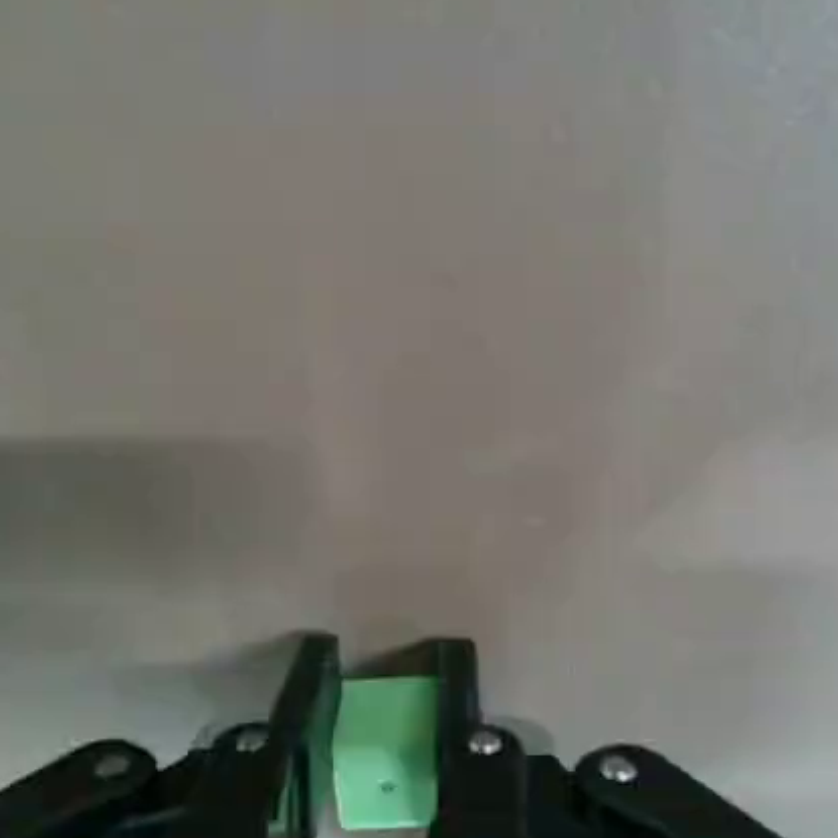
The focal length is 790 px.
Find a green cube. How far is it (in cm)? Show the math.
Position in the image: (386, 770)
Edge pixels: (385, 677), (385, 828)
Span in pixels = 828 − 677 = 151 px
Physical span ≈ 2.7 cm
Distance = focal length × physical span / span in pixels = 790 × 2.7 / 151 = 14.1 cm
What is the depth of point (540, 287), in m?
0.12
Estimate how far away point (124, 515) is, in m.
0.14
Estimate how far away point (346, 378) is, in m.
0.13
